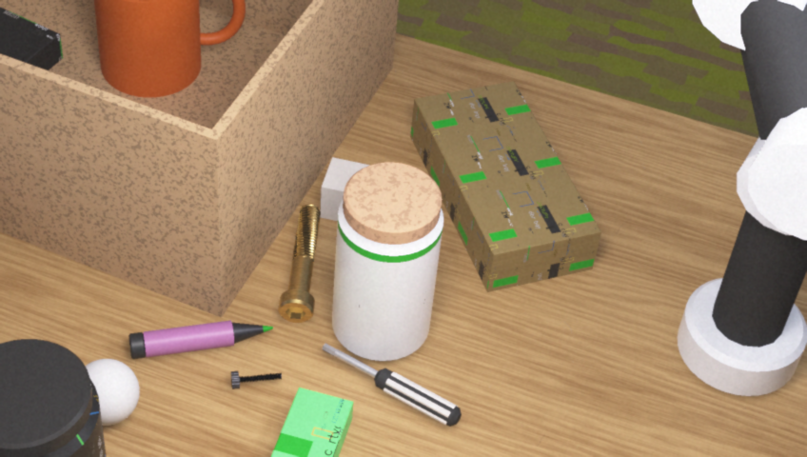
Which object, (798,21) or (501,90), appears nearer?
(798,21)

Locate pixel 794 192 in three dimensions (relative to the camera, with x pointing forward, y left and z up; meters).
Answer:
(0.798, -0.207, 0.019)

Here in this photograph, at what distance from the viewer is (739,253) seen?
3.207 feet

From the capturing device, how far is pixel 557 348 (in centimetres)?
105.1

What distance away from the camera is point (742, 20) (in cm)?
83.9

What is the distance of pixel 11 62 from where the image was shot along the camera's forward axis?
3.152 ft

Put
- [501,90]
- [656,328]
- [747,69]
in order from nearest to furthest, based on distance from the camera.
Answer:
1. [747,69]
2. [656,328]
3. [501,90]

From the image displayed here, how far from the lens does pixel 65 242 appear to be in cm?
106.4

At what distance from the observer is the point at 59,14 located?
125.6 cm

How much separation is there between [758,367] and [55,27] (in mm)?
632

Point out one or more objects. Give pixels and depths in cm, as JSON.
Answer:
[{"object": "screwdriver", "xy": [404, 390], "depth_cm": 99.9}, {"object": "ball", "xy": [114, 389], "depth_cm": 95.2}]

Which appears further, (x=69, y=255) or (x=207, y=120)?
(x=207, y=120)

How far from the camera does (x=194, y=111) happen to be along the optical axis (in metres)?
1.186

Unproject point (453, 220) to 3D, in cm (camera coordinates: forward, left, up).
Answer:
(112.4, -3.7, 0.6)

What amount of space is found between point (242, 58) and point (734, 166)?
0.407 metres

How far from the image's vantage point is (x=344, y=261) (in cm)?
97.4

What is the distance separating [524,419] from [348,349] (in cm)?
12.9

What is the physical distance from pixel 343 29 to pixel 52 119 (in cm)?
22.5
